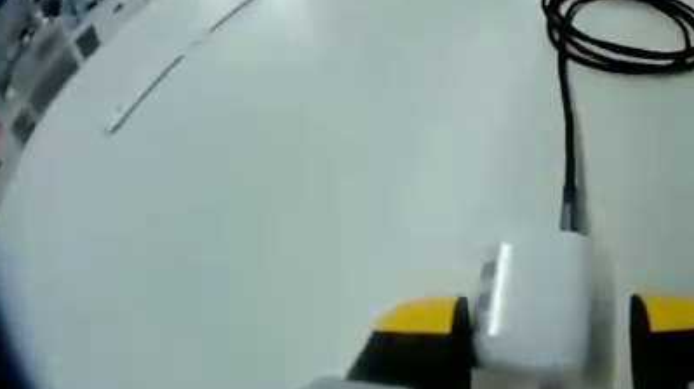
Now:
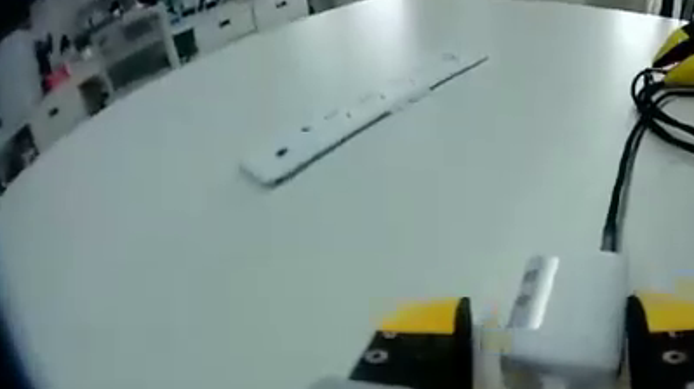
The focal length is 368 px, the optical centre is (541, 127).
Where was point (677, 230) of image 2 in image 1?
[305, 101]
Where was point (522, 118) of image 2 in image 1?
[263, 36]
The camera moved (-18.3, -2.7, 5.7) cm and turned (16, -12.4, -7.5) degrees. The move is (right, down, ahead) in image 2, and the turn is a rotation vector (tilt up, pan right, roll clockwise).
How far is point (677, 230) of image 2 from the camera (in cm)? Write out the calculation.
Same point in image 1: (305, 101)
Lens distortion: too large to triangulate
Estimated depth ≈ 18.1 cm
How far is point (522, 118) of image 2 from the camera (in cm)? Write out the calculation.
Same point in image 1: (263, 36)
Lens distortion: too large to triangulate
Estimated depth ≈ 29.0 cm
